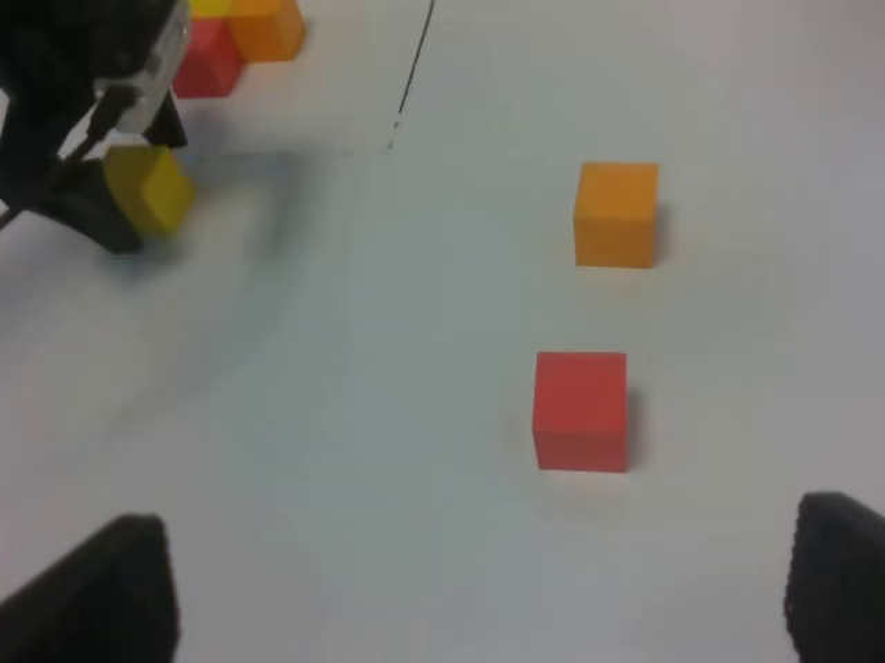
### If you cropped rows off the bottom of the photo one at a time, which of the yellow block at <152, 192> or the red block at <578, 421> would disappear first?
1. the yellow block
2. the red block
2

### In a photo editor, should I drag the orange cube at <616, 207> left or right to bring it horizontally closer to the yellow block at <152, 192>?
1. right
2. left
2

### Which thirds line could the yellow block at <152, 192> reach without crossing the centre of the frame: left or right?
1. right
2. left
2

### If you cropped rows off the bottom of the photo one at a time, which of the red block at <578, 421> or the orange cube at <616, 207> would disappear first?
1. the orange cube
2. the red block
2

